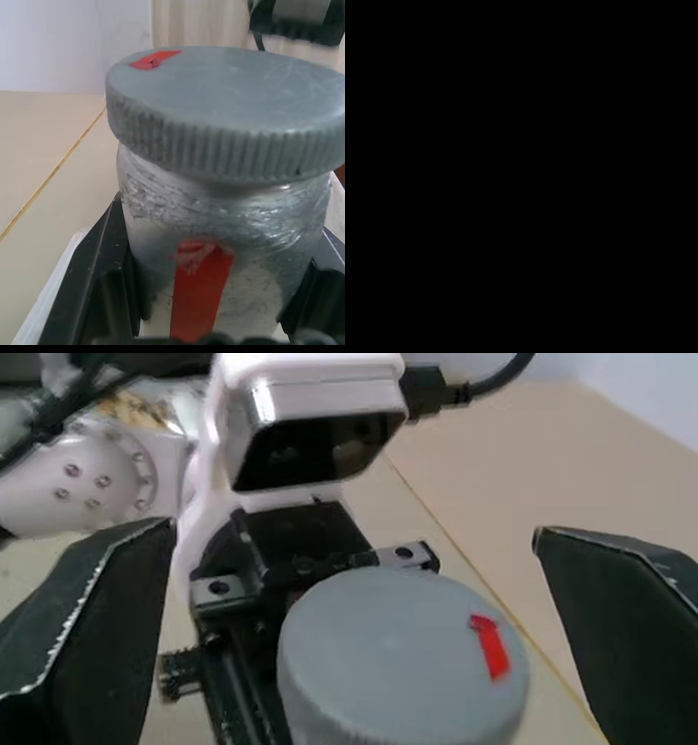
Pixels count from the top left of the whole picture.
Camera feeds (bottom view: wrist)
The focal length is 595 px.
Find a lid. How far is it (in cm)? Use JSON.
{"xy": [397, 663], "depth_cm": 10.3}
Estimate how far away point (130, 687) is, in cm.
7.9
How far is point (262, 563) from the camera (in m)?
0.153
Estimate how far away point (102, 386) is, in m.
0.211
